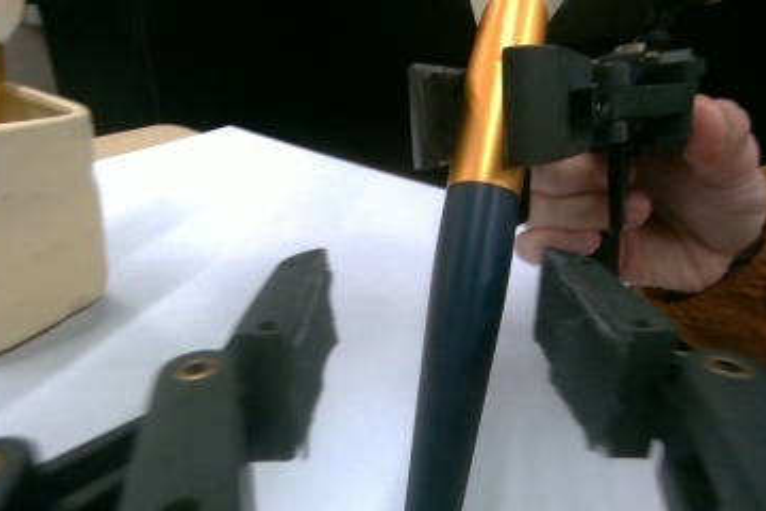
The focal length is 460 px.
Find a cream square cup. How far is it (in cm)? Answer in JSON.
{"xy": [22, 228], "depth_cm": 20.1}
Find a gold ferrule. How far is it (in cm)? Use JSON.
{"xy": [513, 22], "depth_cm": 10.6}
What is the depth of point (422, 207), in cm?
48.2
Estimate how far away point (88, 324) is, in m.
0.249
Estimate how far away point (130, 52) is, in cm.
122.2
